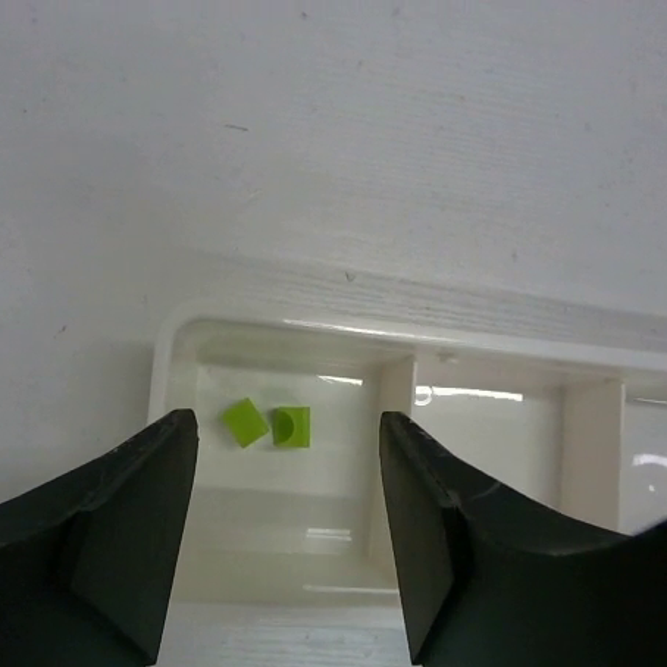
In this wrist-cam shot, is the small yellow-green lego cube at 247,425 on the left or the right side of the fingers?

left

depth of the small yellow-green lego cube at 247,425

8.7 in

